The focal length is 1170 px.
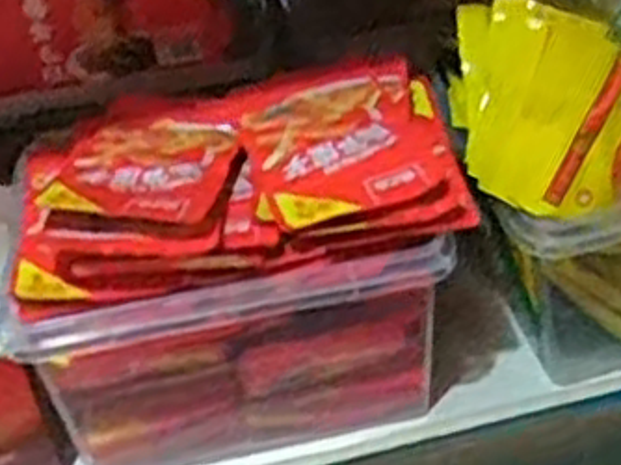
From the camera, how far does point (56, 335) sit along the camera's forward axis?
465mm

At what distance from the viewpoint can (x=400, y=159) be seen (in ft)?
1.602

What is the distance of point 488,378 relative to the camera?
54.5 centimetres

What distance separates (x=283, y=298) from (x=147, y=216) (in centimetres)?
6.2

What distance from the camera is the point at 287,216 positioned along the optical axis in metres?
0.474

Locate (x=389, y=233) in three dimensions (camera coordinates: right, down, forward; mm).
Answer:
(32, 0, 467)

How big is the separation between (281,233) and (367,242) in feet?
0.113

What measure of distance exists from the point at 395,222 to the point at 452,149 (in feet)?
0.213

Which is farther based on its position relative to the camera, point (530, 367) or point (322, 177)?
point (530, 367)

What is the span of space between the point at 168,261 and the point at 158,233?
0.012 meters

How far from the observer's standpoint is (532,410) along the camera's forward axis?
0.515 metres

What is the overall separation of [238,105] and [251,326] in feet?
0.398

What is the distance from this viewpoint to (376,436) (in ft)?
1.693

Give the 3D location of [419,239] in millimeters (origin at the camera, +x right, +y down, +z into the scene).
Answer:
(44, 3, 469)

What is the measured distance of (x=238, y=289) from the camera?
465 millimetres

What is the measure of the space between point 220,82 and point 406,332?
0.182 m

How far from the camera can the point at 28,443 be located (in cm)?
51.3

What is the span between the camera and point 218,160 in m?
0.500

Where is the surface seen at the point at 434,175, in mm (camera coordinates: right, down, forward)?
(51, -23, 480)

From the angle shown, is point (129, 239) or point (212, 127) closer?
point (129, 239)

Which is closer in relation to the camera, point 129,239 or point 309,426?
point 129,239
